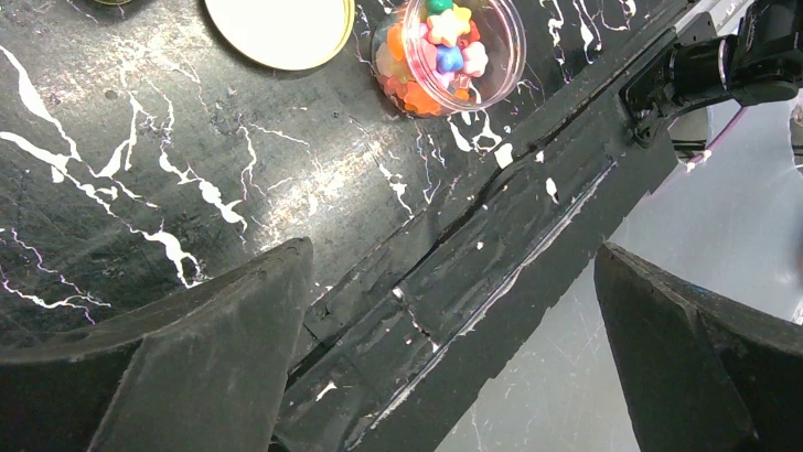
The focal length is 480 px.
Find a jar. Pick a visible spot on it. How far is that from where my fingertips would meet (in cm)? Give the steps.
Where the fingertips would meet: at (451, 248), depth: about 14.9 cm
Jar: at (430, 90), depth: about 27.9 cm
Forward = object depth - fingertip depth = 27.9 - 14.9 = 13.0 cm
Right of the fingertips: about -1.4 cm
Down from the fingertips: about -7.7 cm
Total distance = sqrt(forward^2 + right^2 + down^2) = sqrt(13.0^2 + (-1.4)^2 + (-7.7)^2) = 15.2 cm
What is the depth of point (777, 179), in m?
0.690
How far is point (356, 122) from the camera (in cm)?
31.2
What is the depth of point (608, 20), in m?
0.462
